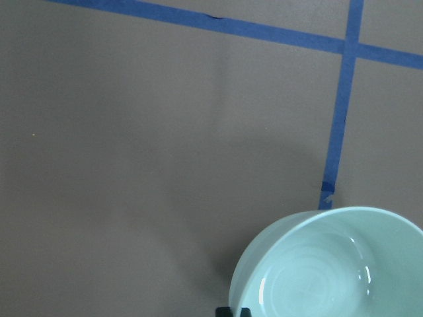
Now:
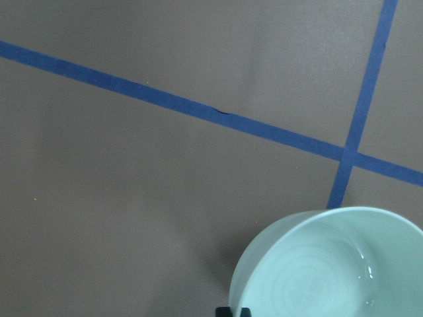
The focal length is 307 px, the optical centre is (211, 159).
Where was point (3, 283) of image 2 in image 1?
[16, 227]
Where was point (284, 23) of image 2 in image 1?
out of view
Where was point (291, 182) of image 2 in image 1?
[295, 83]
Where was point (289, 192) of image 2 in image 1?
[295, 93]
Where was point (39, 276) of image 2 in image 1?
[52, 214]
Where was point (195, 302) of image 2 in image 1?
[216, 219]
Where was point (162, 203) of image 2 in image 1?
[167, 121]
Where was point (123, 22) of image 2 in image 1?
out of view
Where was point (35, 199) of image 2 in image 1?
[34, 134]
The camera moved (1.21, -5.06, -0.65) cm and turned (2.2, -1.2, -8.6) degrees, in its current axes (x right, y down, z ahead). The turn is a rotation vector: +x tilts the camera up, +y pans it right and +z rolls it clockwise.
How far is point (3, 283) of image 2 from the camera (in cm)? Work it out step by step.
Match in image 1: (16, 227)
Lens distortion: small
Without the rotation = (16, 227) rotated by (-2.2, 1.2, 8.6) degrees = (15, 209)
Parallax in y = 209 - 283 = -74 px
Pixels from centre = 209 - 159 = 50 px
Depth = (focal length * move down - pixels from centre * move ahead) / parallax = (307 * (-5.06) - 50 * (-0.65)) / (-74) = (-1553.42 - (-32.5)) / (-74) = -1520.92 / (-74) = 20.6 cm
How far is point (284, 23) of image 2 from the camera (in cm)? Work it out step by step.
Match in image 1: out of view, so can't triangulate
Depth: about 21.0 cm
